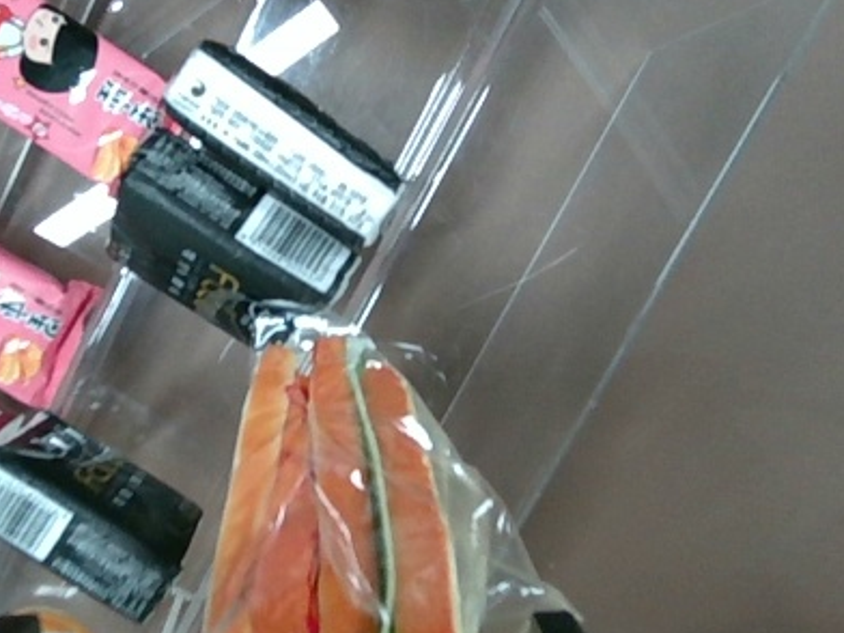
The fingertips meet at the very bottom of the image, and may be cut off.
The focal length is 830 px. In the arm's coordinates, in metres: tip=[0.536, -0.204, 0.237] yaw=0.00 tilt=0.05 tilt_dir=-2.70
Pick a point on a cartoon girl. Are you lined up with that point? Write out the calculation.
Cartoon girl: at (57, 48)
Where the gripper would land: (296, 606)
Error right in the image ≈ -0.106 m
Error up in the image ≈ 0.139 m
Image right, in the arm's axes = (cos(yaw), sin(yaw)) = (cos(0.00), sin(0.00)) = (1.000, 0.000)
Image up, in the arm's axes = (-sin(yaw), cos(yaw)) = (0.000, 1.000)
Move = error right × image right + error up × image up = -0.106 × (1.000, 0.000) + 0.139 × (0.000, 1.000) = (-0.106, 0.139) m
Goal = tip + move = (0.536, -0.204) + (-0.106, 0.139) = (0.430, -0.065) m
Length of the move = √((-0.106)² + 0.139²) = 0.175 m
Lined up (within 0.02 m)? 0.175 ≥ 0.02, so no
